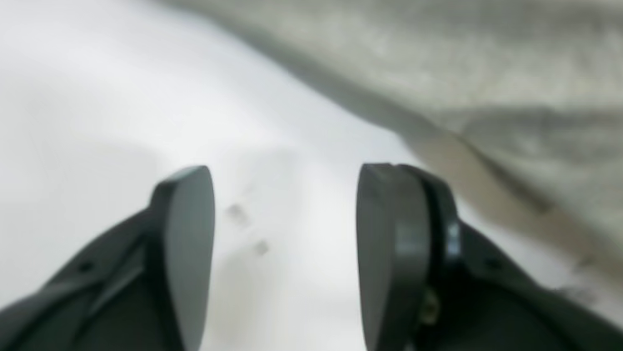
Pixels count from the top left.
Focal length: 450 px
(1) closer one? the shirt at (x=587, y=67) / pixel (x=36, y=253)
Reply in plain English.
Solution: Measured from the camera, the closer of the shirt at (x=587, y=67) and pixel (x=36, y=253) is the shirt at (x=587, y=67).
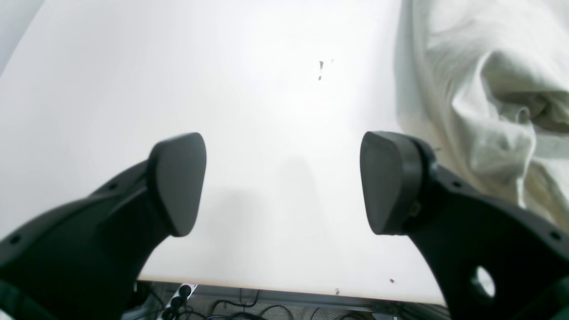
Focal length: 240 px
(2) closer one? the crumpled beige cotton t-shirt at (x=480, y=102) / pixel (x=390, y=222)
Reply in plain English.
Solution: Measured from the camera, the closer of the crumpled beige cotton t-shirt at (x=480, y=102) and pixel (x=390, y=222) is pixel (x=390, y=222).
